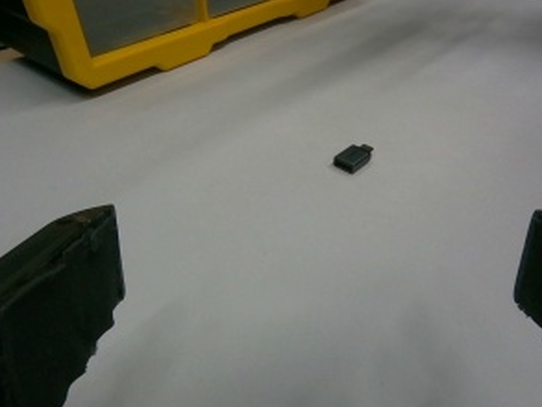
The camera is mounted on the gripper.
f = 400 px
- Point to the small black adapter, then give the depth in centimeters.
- [354, 158], 23.4 cm
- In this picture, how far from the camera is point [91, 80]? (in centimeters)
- 30.1 cm.
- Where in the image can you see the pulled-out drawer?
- Not visible.
